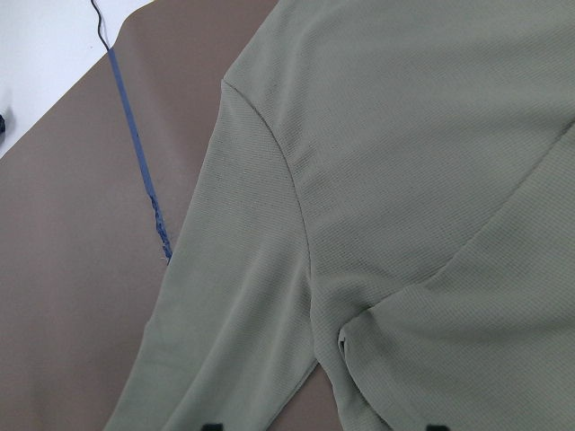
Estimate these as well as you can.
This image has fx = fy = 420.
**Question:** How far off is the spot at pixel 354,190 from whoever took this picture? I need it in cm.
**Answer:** 30.9

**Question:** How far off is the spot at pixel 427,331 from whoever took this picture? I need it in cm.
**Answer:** 26.7

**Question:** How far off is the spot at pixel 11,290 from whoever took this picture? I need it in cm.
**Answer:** 52.4

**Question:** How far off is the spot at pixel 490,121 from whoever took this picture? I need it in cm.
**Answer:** 26.7

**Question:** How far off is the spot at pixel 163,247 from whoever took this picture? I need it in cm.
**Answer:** 40.1

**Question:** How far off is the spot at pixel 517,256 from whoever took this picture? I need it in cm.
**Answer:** 24.8

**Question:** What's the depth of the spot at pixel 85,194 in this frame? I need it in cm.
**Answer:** 47.5

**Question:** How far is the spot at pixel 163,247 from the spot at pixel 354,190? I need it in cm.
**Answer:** 19.9

